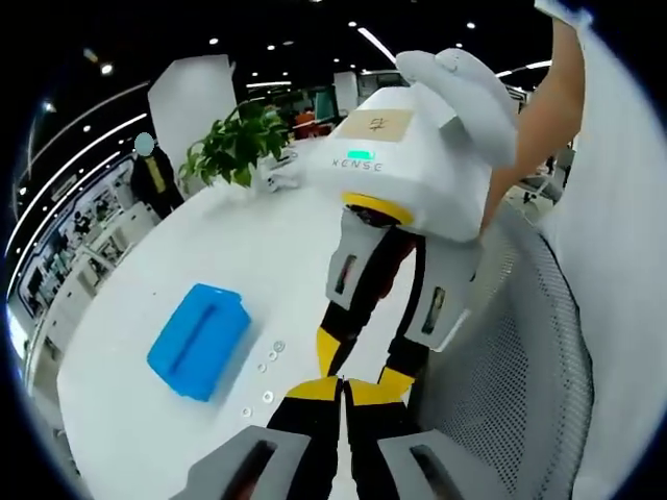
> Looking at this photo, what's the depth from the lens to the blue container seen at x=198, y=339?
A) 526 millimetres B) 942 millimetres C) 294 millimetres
C)
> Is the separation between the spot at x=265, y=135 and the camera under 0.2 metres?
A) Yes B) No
B)
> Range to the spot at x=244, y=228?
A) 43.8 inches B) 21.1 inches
B)
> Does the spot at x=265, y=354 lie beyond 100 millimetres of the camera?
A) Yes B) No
A)
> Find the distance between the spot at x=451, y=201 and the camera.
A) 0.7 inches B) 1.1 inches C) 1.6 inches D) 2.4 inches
D)
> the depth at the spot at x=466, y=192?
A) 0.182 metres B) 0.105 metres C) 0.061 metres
C)
